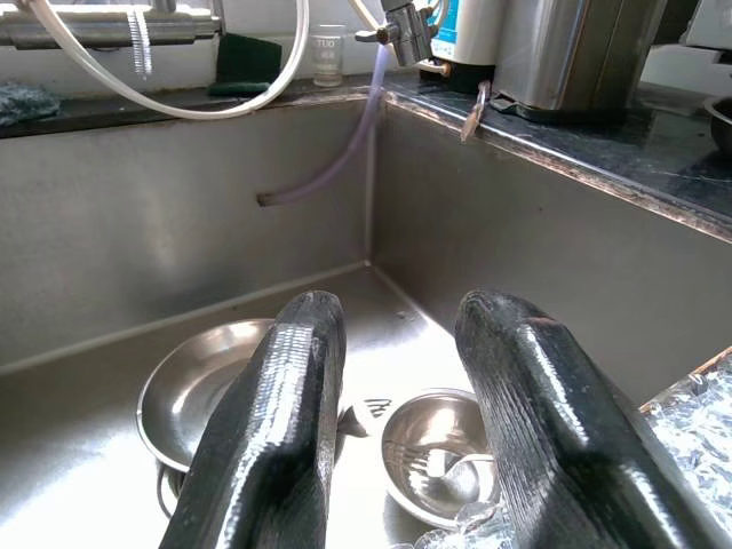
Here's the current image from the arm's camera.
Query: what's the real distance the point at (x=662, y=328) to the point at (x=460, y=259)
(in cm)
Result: That's roughly 19.6 centimetres.
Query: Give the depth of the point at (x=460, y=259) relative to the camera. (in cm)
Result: About 45.9 centimetres from the camera.
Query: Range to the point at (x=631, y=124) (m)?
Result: About 0.409 metres.
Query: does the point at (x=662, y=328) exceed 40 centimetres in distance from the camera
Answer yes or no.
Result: No.
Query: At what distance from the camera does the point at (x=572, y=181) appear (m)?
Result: That's 0.330 metres.
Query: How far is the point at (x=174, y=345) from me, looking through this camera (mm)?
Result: Looks like 489 millimetres.
